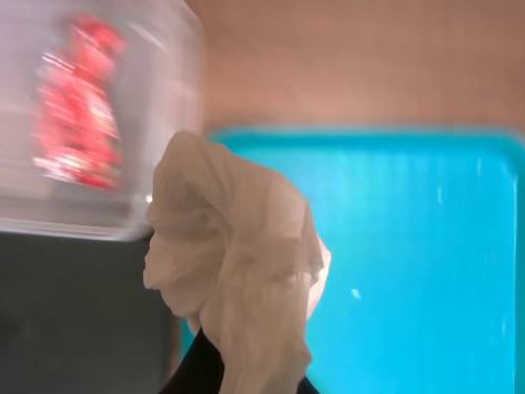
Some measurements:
**Going sideways, which direction moves the gripper away from the teal tray at pixel (428, 196): right or left? Return JSON.**
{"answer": "left"}

**Judging by the photo, is the teal tray at pixel (428, 196) more to the left or more to the right than the white napkin at pixel (245, 304)? Return JSON.**
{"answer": "right"}

**Is the teal tray at pixel (428, 196) positioned nearer to the camera than the white napkin at pixel (245, 304), or farther away from it? Answer with closer or farther. Return JSON.**
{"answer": "farther"}

**with the white napkin at pixel (245, 304) as reference, is the teal tray at pixel (428, 196) up or down in the image
Return JSON.**
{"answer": "up"}

